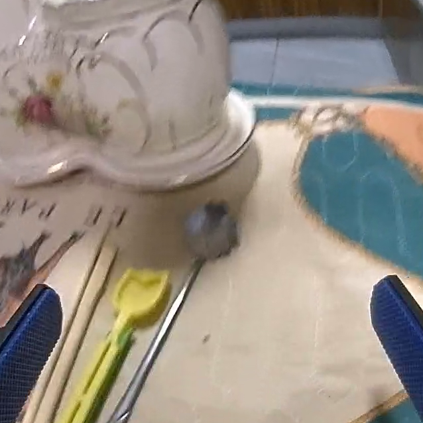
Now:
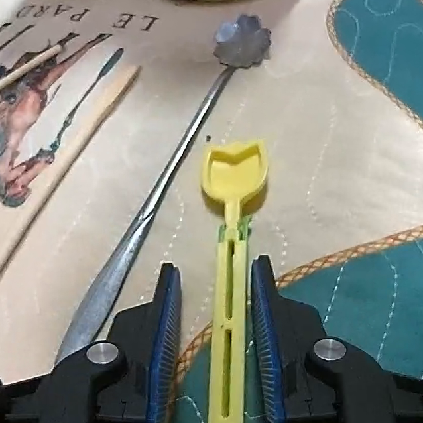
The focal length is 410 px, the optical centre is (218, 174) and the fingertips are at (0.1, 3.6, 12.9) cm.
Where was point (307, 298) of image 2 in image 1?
out of view
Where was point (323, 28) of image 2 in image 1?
[290, 196]
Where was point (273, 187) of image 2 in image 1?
[278, 375]
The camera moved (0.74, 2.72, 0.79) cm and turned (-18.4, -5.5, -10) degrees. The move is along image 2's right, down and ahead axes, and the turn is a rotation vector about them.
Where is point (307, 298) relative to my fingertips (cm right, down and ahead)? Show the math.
In image 1: out of view, so can't triangulate
Depth by eye ≈ 12.1 cm
Right of the camera ≈ 2.8 cm
Down from the camera ≈ 3.8 cm
Offset = (right, down, depth) − fingertips = (2.8, 3.8, 12.1) − (0.1, 3.6, 12.9) = (2.7, 0.2, -0.8) cm
Is that point where the fingertips would close? maybe
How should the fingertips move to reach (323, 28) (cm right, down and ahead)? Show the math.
In image 1: (290, 196)
Lens distortion: too large to triangulate
Depth by eye ≈ 19.3 cm
Right of the camera ≈ 5.3 cm
Down from the camera ≈ -7.4 cm
Offset = (right, down, depth) − fingertips = (5.3, -7.4, 19.3) − (0.1, 3.6, 12.9) = (5.2, -11.0, 6.4) cm
Is that point where the fingertips would close? no
